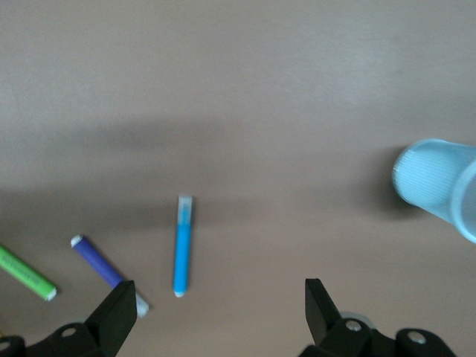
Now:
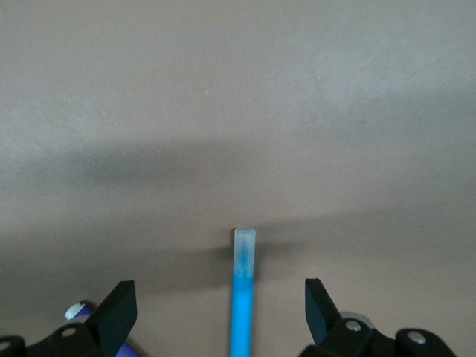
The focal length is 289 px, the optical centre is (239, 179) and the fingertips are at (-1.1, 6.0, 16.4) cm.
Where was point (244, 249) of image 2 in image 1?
[184, 208]
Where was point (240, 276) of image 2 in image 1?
[181, 224]
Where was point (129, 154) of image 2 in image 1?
[121, 128]
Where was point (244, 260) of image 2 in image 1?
[184, 215]
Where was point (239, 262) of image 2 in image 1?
[181, 216]
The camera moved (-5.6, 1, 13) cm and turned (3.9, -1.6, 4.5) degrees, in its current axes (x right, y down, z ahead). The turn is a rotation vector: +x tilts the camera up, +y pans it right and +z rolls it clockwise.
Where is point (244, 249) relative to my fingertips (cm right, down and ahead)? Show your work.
In image 1: (184, 208)
Lens distortion: small
Without the rotation = (184, 208) rotated by (-3.9, 1.6, -4.5) degrees = (195, 232)
Shift in x = 195 − 244 = -49 px
Pixels from centre = 195 − 239 = -44 px
Depth = (focal length × move right − pixels from centre × move ahead) / shift = (289 × (-5.6) − (-44) × 13) / (-49) = (-1618.4 − (-572)) / (-49) = -1046.4 / (-49) = 21.4 cm
Right of the camera = (x − centre x) × depth / focal length = (244 − 239) × 21.4 / 289 = 0.4 cm
Down from the camera = (y − centre y) × depth / focal length = (249 − 179) × 21.4 / 289 = 5.2 cm
From the fingertips = (right, down, depth) − fingertips = (0.4, 5.2, 21.4) − (-1.1, 6.0, 16.4) = (1.5, -0.8, 5.0) cm
Between the fingers? no
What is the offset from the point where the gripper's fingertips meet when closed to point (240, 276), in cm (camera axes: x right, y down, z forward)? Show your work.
In image 1: (181, 224)
Lens distortion: small
Without the rotation = (181, 224) rotated by (-3.9, 1.6, -4.5) degrees = (193, 248)
Shift in x = 193 − 240 = -47 px
Pixels from centre = 193 − 239 = -46 px
Depth = (focal length × move right − pixels from centre × move ahead) / shift = (289 × (-5.6) − (-46) × 13) / (-47) = (-1618.4 − (-598)) / (-47) = -1020.4 / (-47) = 21.7 cm
Right of the camera = (x − centre x) × depth / focal length = (240 − 239) × 21.7 / 289 = 0.1 cm
Down from the camera = (y − centre y) × depth / focal length = (276 − 179) × 21.7 / 289 = 7.3 cm
From the fingertips = (right, down, depth) − fingertips = (0.1, 7.3, 21.7) − (-1.1, 6.0, 16.4) = (1.2, 1.3, 5.3) cm
Between the fingers? no
